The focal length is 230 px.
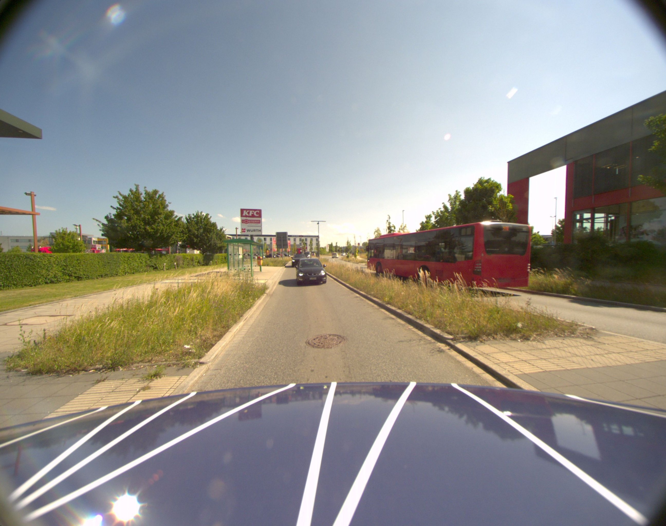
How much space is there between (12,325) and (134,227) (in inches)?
534

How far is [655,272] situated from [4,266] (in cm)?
2887

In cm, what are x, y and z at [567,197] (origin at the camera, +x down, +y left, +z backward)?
(-633, -2182, -2191)

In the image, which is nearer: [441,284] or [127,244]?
[441,284]

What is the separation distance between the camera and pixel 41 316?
20.3ft

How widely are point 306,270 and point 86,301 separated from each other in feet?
28.4

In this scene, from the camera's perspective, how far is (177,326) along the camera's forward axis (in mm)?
4622

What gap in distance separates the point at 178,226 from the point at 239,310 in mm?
16619

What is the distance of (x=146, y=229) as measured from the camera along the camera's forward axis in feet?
54.1

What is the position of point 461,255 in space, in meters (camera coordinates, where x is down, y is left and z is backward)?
(-0.42, -5.19, -9.51)

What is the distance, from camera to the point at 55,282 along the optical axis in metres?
10.6

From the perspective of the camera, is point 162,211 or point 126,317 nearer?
point 126,317

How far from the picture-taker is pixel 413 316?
5771 mm

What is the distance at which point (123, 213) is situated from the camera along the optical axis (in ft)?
54.5

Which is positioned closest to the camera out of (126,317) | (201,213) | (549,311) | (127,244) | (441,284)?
(126,317)

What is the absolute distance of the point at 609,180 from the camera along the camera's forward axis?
18.8 m

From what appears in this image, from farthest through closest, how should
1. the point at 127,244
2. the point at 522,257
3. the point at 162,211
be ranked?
the point at 162,211 → the point at 127,244 → the point at 522,257

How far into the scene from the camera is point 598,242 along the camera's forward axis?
14253mm

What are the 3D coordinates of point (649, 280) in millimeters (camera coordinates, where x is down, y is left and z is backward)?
(708, -15383, -11423)

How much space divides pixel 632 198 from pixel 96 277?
3607cm

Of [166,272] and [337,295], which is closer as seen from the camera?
[337,295]

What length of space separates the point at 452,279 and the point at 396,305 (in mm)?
4653

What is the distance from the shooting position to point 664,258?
44.5ft
